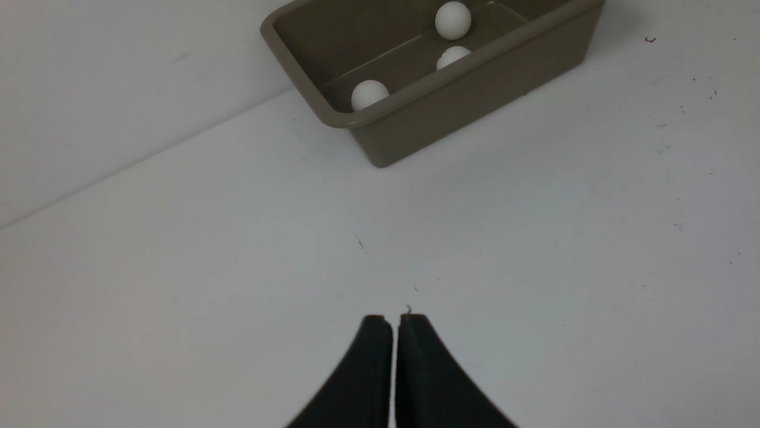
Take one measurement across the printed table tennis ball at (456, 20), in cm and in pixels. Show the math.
Actual span ≈ 3.9 cm
Edges: (435, 20), (471, 20)
Apparent span = 471 - 435 = 36 px
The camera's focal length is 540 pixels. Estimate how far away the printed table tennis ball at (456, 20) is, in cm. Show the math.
Depth = focal length · actual span / apparent span = 540 · 3.9 / 36 = 58.5 cm
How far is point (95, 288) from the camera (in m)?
0.496
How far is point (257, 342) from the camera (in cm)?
41.8
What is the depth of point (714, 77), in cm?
48.7
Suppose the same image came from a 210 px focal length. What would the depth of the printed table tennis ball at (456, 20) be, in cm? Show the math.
Depth = focal length · actual span / apparent span = 210 · 3.9 / 36 = 22.8 cm
